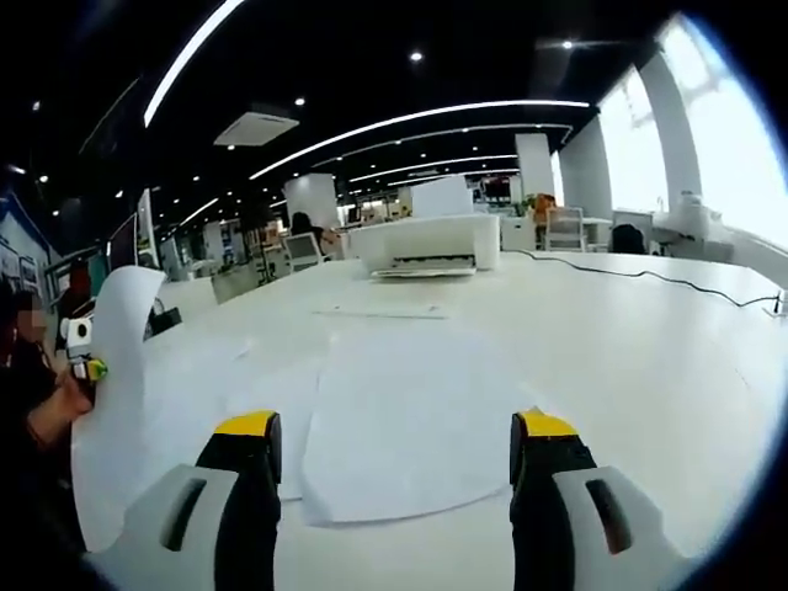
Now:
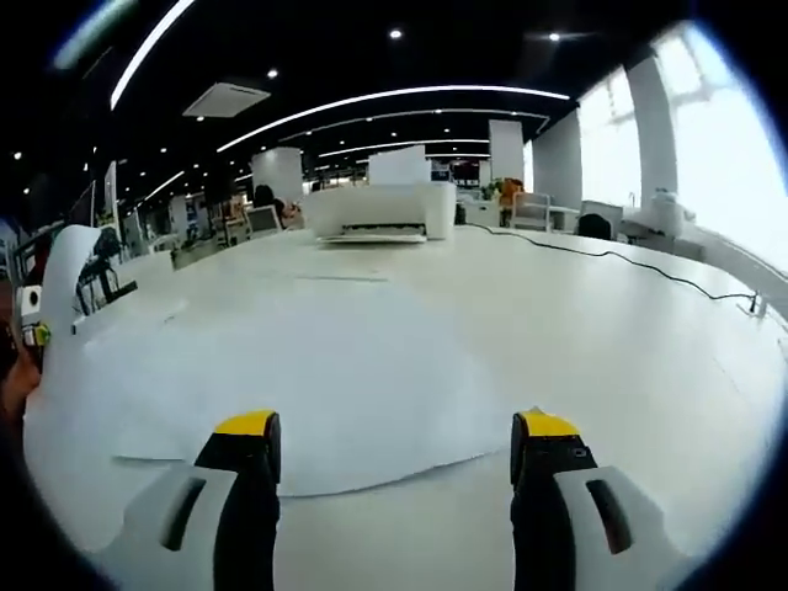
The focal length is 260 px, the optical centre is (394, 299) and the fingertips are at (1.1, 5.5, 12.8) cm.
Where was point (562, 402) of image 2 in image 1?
[593, 422]
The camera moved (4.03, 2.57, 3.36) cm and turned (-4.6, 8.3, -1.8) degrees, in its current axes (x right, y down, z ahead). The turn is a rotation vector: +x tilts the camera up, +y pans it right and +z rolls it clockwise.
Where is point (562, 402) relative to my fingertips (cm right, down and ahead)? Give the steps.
Same point in image 1: (593, 422)
Lens distortion: too large to triangulate
Depth ~ 13.3 cm
Right of the camera ~ 10.8 cm
Down from the camera ~ 6.6 cm
From the fingertips = (right, down, depth) - fingertips = (10.8, 6.6, 13.3) - (1.1, 5.5, 12.8) = (9.7, 1.1, 0.5) cm
Would closing now pinch that exact spot? no
